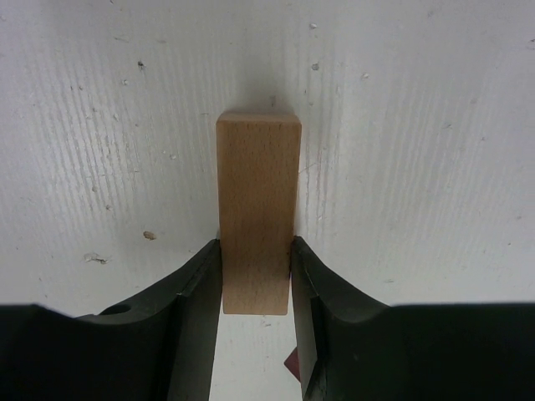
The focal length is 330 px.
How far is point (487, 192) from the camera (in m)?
0.15
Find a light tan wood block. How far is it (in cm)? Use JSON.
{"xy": [257, 201], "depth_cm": 12.7}
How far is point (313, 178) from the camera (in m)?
0.14
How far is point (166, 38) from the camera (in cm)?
11.2
